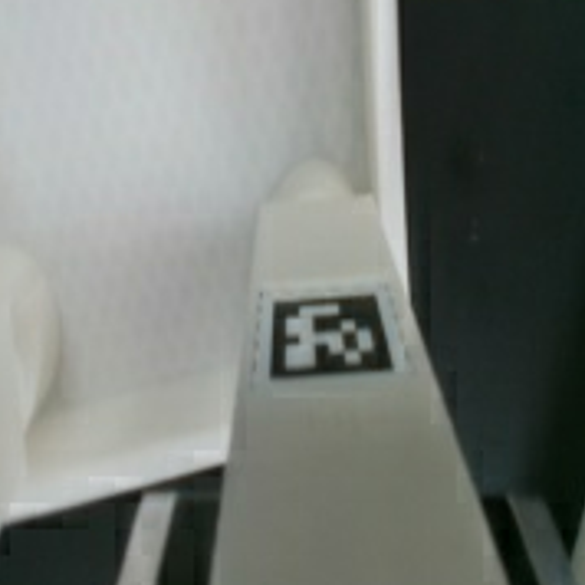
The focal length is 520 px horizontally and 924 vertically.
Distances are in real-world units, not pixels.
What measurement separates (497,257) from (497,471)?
0.047m

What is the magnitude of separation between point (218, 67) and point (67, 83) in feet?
0.157

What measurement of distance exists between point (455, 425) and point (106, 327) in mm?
124

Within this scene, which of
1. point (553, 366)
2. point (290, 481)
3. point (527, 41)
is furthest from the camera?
point (553, 366)

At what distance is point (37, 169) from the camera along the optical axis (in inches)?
6.71

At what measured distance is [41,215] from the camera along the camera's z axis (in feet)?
0.569

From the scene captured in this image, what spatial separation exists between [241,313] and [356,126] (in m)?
0.053

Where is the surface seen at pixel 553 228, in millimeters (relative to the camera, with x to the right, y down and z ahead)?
(88, -12, 173)

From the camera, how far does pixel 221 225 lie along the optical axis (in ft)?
0.569

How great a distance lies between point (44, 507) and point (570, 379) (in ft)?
0.596

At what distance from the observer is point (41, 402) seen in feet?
0.598

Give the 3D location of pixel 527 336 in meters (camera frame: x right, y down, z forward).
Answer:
(0.082, 0.009, 0.181)

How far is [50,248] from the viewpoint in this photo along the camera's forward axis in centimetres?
17.5

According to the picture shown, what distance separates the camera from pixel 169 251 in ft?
0.575

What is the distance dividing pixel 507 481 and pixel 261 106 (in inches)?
4.65

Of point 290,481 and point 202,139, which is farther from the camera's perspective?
point 202,139

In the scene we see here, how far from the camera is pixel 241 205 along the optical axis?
172 mm

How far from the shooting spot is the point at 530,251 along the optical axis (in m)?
0.175

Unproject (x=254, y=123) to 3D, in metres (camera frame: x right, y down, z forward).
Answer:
(-0.012, -0.031, 0.167)

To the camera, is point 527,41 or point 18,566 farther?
point 18,566

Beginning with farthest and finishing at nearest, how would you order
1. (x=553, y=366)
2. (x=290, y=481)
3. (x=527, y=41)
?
(x=553, y=366)
(x=527, y=41)
(x=290, y=481)

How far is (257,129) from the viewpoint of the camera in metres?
0.167
